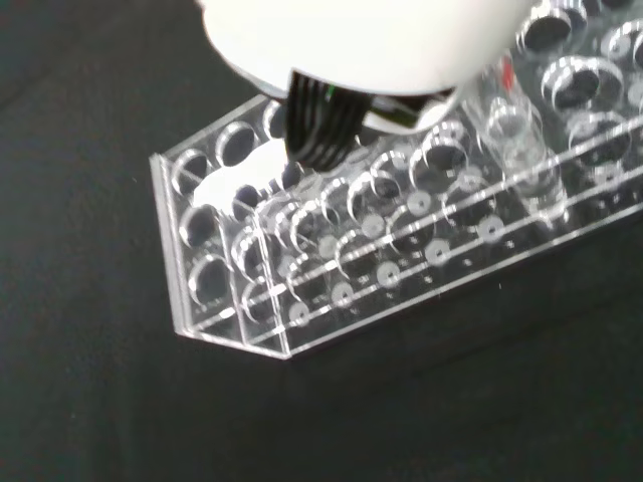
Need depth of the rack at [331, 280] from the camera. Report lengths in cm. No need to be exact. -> 28 cm
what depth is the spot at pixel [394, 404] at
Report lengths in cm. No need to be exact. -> 26 cm
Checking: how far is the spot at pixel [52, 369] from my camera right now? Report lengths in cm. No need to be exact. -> 36 cm
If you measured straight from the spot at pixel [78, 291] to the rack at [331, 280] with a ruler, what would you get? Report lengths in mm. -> 173 mm
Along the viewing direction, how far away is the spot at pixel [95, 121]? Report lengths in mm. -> 400 mm
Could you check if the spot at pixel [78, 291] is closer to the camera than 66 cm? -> Yep
